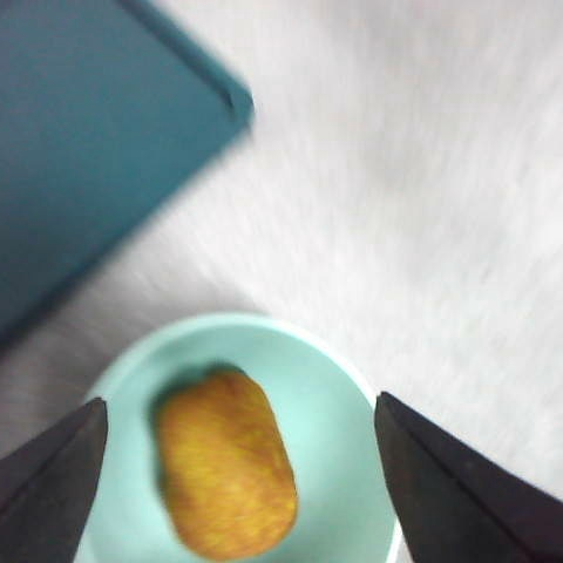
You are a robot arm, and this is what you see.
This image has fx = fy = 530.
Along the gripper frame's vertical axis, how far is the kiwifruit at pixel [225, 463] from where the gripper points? Move the gripper 6.2 centimeters down.
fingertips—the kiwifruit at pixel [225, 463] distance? 8.6 centimeters away.
